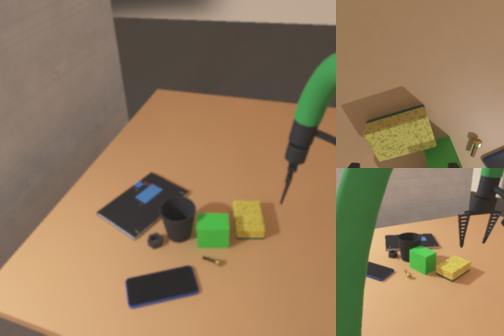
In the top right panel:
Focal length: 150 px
Tell me the sideways offset of the block at <442, 154> relative to the end effector. -> About 2.4 inches right, I think.
What's the left-right separation from the fingertips to the bolt at <476, 144>? -> Should be 5.0 inches right.
How far in front of the end effector tip, along its axis, is the block at <442, 154>? -> 4.0 inches forward.
